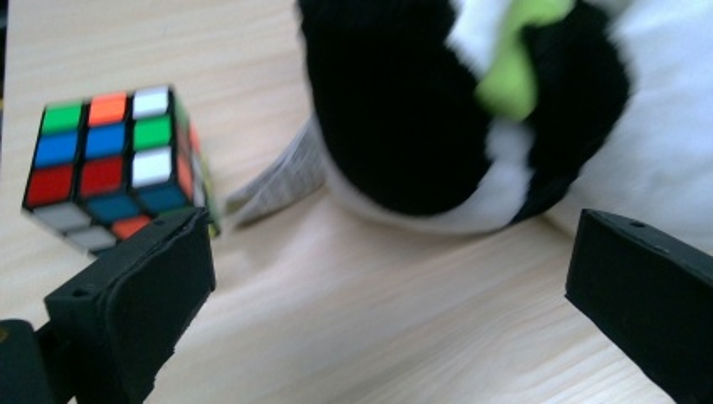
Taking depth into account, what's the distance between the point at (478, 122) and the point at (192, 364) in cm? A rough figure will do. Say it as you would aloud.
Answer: Fifteen centimetres.
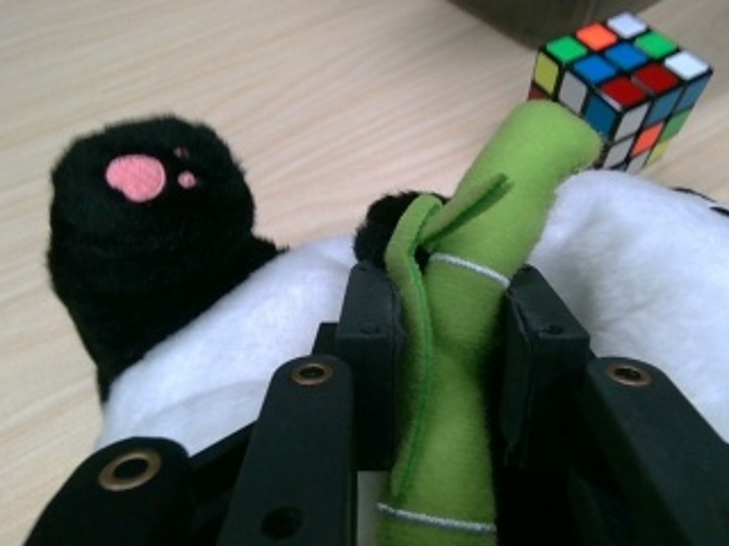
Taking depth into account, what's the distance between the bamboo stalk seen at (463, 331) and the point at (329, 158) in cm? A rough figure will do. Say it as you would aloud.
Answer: Twenty-one centimetres.
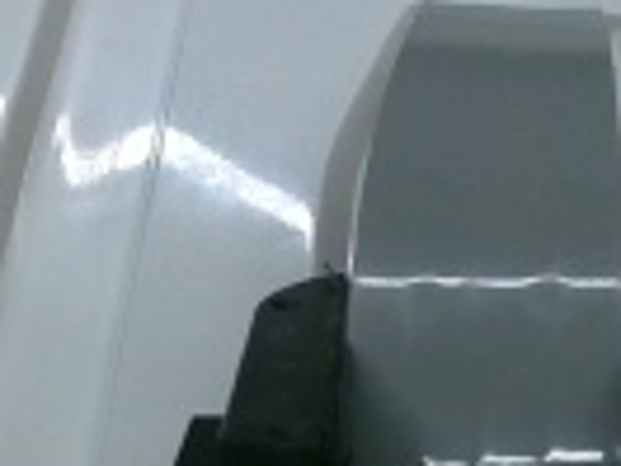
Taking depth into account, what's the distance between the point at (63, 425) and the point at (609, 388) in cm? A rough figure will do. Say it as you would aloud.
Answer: Ten centimetres.
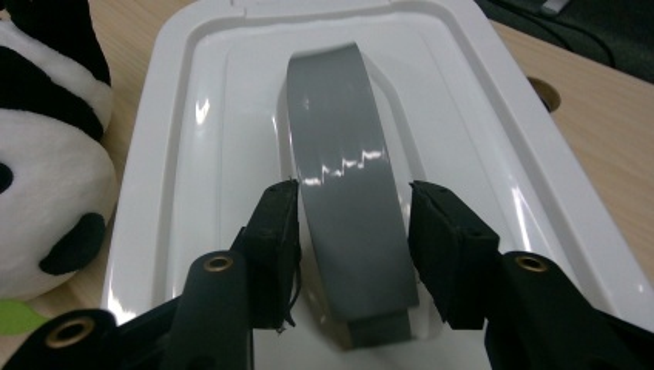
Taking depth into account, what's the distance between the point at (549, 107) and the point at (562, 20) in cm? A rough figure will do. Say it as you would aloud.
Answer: One hundred forty-five centimetres.
